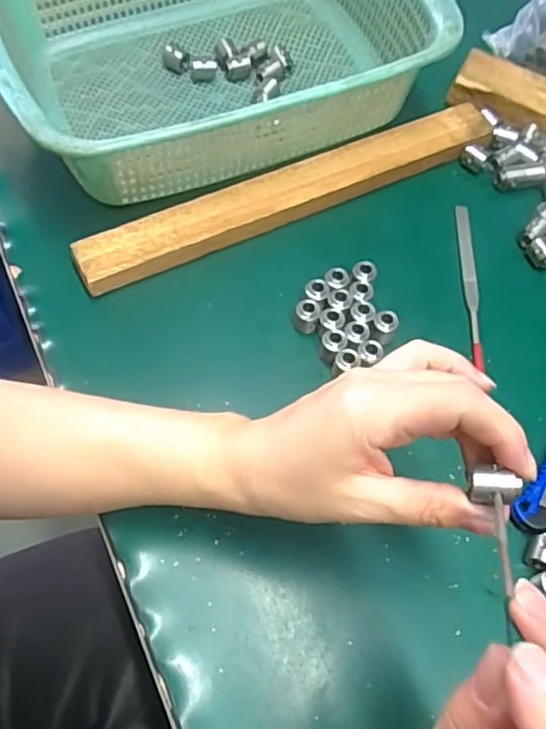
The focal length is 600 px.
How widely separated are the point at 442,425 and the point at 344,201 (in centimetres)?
25.6

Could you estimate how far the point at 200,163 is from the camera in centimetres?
40.7

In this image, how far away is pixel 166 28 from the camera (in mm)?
514

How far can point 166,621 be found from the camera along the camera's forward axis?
295mm

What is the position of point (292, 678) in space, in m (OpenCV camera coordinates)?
(0.010, 0.160, 0.284)

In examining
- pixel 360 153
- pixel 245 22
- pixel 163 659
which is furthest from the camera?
pixel 245 22

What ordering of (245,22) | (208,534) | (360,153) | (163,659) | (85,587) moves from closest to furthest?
(163,659), (208,534), (85,587), (360,153), (245,22)

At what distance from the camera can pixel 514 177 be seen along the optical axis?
0.457m

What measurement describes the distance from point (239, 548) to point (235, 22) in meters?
0.421

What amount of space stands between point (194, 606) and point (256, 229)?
0.246m

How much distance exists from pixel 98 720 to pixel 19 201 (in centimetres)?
34.3

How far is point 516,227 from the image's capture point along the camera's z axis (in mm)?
444

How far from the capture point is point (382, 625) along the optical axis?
30.0 cm

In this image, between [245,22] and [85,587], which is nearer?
[85,587]

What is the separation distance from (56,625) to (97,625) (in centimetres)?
2.6

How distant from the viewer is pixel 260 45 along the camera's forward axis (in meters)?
0.499

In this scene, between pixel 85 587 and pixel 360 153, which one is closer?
pixel 85 587

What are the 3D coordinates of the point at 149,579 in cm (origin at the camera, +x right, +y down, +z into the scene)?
(-6.6, 11.7, 30.6)

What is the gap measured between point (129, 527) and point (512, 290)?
0.301m

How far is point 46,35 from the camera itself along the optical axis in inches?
19.09

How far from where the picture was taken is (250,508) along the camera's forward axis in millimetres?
263

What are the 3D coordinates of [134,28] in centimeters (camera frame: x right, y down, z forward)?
(-10.8, -25.3, 50.7)
